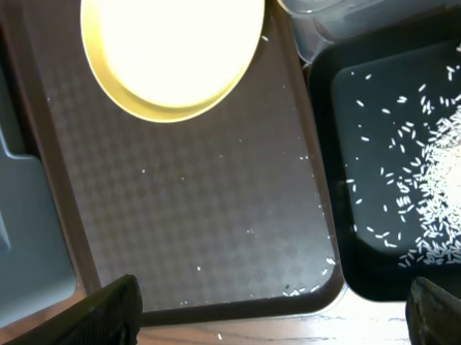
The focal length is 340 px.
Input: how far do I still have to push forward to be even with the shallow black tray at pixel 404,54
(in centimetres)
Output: Around 19.5 centimetres to go.
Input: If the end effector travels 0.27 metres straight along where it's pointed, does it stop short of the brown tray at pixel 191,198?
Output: No
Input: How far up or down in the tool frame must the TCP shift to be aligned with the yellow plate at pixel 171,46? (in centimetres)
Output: The gripper's vertical error to the yellow plate at pixel 171,46, expressed in its own frame, is 5.8 centimetres up.
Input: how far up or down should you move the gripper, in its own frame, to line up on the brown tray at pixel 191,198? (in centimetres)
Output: For the arm to point straight at the brown tray at pixel 191,198, its up/down shift in the gripper's own frame is 7.8 centimetres down.
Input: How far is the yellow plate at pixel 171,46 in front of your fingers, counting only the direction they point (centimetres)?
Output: Looks like 26.1 centimetres.
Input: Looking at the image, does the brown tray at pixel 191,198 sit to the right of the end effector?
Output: No
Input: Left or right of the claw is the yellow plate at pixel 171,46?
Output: Pretty sure it's left.
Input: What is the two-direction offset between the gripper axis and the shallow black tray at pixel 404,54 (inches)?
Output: It's 3.9 inches to the right and 2.2 inches up in the gripper's frame.
